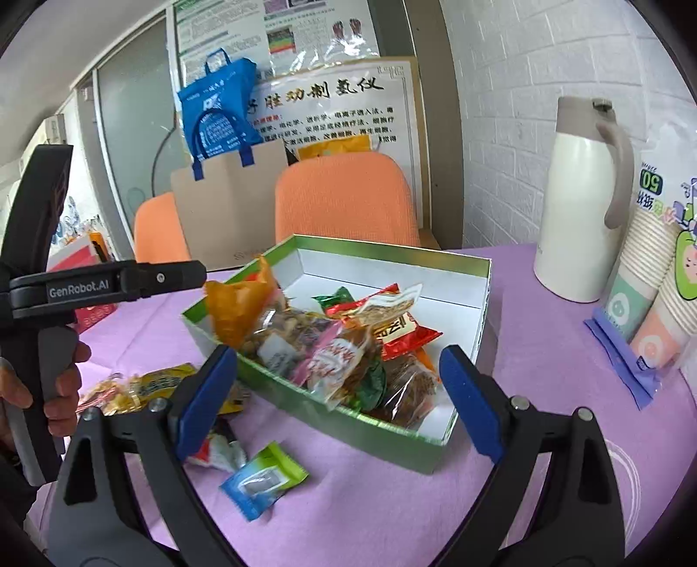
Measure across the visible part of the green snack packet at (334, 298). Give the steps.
Actual span ≈ 3.6 cm
Edge pixels: (319, 304), (350, 293)
Span in the image = sqrt((350 - 319)^2 + (304 - 293)^2) = 33 px
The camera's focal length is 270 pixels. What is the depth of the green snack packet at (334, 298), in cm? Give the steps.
Distance = focal length * actual span / span in the image = 270 * 3.6 / 33 = 29.5 cm
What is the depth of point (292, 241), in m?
0.385
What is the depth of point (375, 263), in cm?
33.3
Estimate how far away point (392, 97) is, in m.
0.756
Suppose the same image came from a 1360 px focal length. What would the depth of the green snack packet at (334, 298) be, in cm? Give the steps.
Distance = focal length * actual span / span in the image = 1360 * 3.6 / 33 = 148.4 cm
